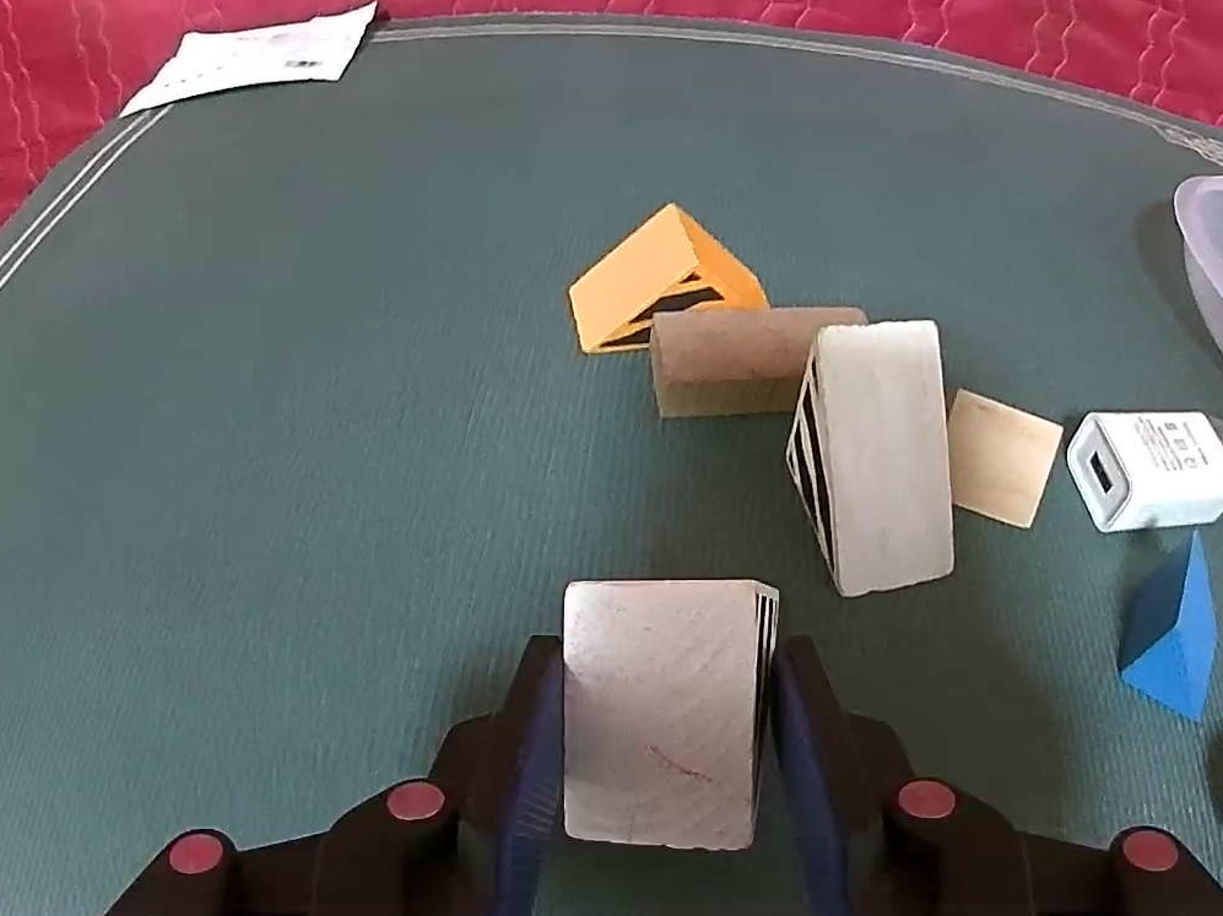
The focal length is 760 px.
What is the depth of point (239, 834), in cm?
11.2
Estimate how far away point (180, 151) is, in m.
0.285
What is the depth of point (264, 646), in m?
0.139
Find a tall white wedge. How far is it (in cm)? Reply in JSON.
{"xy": [883, 458], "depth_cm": 15.6}
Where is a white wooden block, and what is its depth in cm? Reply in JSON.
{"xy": [663, 715], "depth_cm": 10.6}
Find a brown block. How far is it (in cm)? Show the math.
Position in the image: (748, 359)
Opposite edges: (756, 308), (761, 414)
Size in the image = sqrt((761 - 756)^2 + (414 - 308)^2) = 106 px
Actual size ≈ 2.8 cm
Distance = focal length * actual size / size in the image = 760 * 2.8 / 106 = 20.1 cm
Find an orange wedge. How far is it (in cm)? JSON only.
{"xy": [663, 274], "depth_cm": 19.3}
